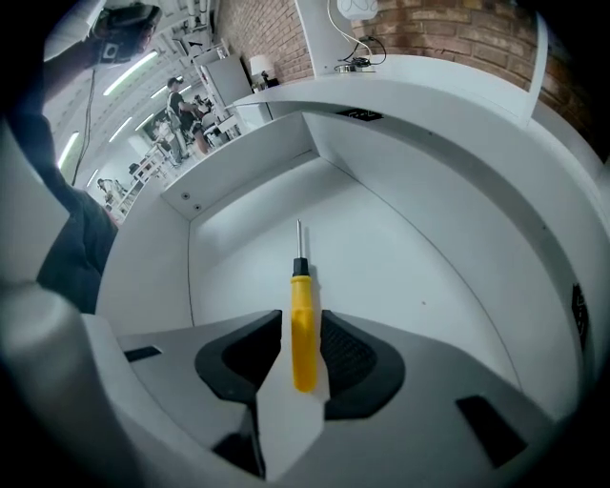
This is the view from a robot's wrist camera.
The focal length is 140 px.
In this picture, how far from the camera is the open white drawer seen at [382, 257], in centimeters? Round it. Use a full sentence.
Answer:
The camera sees the open white drawer seen at [382, 257] at a depth of 13 cm.
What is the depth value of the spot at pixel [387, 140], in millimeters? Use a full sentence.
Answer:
From the lens, the spot at pixel [387, 140] is about 108 mm away.
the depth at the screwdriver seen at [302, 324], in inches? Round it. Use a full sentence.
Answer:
From where the picture was taken, the screwdriver seen at [302, 324] is about 4 in away.
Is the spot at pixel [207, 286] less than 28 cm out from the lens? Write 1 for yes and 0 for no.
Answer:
1
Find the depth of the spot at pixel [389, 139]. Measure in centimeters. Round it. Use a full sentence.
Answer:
From the lens, the spot at pixel [389, 139] is about 11 cm away.
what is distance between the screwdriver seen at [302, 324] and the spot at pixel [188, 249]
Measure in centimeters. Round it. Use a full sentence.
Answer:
The spot at pixel [188, 249] lies at a distance from the screwdriver seen at [302, 324] of about 25 cm.
